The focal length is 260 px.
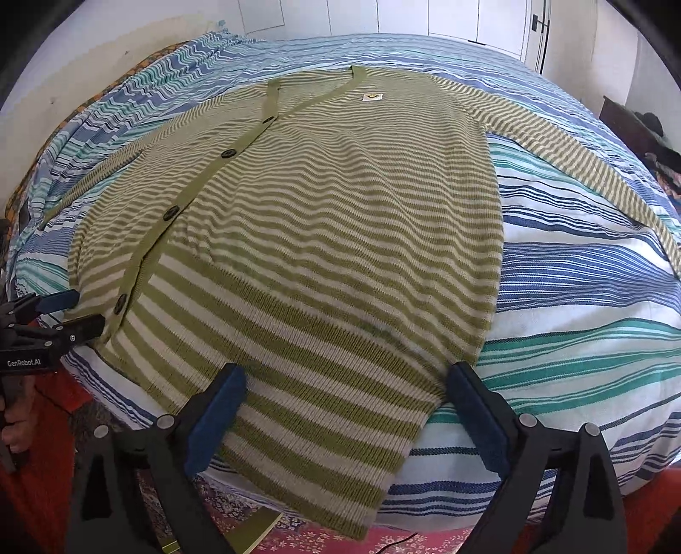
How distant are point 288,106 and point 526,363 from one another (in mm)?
371

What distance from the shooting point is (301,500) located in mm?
70

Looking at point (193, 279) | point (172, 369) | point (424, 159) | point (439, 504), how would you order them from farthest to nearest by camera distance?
point (424, 159), point (193, 279), point (172, 369), point (439, 504)

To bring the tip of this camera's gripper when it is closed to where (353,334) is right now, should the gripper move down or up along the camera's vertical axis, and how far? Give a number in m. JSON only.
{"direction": "up", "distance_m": 0.021}

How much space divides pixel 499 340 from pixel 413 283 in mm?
44

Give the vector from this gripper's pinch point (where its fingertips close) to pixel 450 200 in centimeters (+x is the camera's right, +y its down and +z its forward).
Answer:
(6.3, -9.2, 1.3)

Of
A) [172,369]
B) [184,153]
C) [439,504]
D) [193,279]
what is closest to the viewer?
[439,504]

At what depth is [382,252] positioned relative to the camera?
11.9cm

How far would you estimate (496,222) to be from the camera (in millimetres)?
125

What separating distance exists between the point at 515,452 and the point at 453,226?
0.362ft

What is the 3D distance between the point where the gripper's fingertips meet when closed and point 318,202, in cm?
9.2

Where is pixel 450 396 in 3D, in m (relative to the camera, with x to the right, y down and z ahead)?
(0.039, 0.038, 0.086)

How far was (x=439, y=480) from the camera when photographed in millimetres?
70

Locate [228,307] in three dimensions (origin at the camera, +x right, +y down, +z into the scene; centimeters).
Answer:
(-5.2, 0.7, 11.0)

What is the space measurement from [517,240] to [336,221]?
0.343 ft

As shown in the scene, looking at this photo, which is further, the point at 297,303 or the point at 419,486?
the point at 297,303

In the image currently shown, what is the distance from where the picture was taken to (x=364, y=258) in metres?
0.12

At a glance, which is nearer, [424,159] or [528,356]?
[528,356]

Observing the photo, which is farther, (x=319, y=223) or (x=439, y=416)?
(x=319, y=223)

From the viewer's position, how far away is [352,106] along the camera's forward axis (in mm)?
253

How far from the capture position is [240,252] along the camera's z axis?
0.13 metres

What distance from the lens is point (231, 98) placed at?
1.174ft

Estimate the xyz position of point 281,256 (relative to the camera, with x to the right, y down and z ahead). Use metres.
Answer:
(-0.030, -0.018, 0.123)

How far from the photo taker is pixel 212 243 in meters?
0.13

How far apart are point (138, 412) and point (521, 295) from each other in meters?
0.20

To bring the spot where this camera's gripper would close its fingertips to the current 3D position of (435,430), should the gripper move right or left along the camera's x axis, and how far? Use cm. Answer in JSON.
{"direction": "right", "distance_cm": 3.1}

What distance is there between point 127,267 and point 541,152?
0.38 meters
